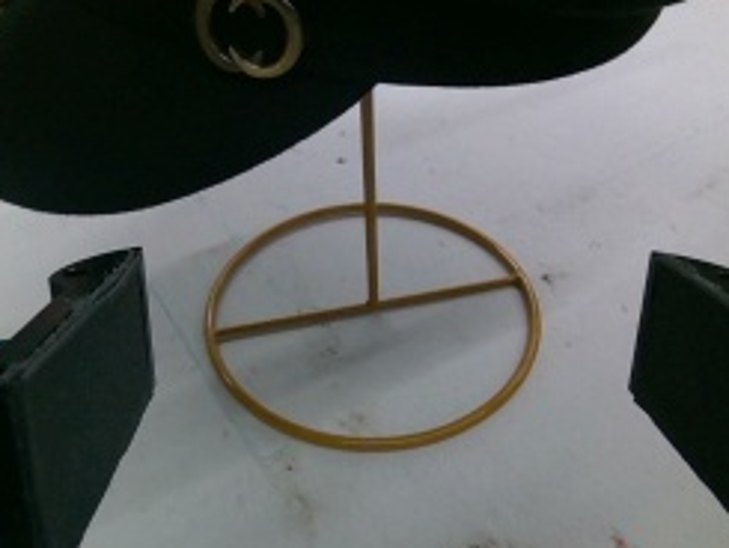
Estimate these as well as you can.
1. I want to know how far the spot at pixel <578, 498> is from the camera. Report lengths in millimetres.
250 millimetres or so.
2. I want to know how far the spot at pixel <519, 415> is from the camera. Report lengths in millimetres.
277 millimetres or so.
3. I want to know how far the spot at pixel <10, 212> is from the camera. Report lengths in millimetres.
394 millimetres or so.
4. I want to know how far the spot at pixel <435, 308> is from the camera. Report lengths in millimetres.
324 millimetres or so.
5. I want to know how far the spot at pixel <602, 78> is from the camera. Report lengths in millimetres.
496 millimetres or so.
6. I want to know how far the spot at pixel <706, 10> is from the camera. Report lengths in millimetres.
590 millimetres or so.
